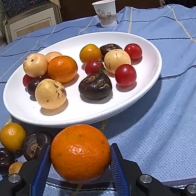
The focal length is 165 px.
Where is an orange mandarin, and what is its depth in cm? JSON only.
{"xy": [80, 154], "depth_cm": 10.4}
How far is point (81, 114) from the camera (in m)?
0.21
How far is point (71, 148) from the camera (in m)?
0.11
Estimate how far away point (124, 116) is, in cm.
19.3
